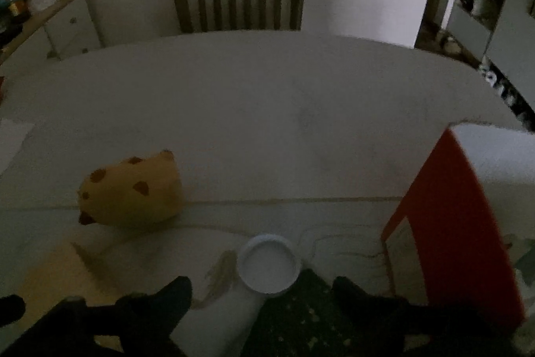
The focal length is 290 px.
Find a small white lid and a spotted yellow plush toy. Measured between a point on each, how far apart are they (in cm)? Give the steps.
Small white lid: at (269, 264), depth ≈ 17.4 cm
Spotted yellow plush toy: at (137, 191), depth ≈ 15.9 cm
Offset in the image plane ≈ 8.9 cm
Depth offset = 17.4 − 15.9 = 1.5 cm
Distance = √(offset in the image plane² + depth offset²) = √(8.9² + 1.5²) = 9.0 cm
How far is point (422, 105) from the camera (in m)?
0.295
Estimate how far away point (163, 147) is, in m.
0.226
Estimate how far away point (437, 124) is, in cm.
28.0
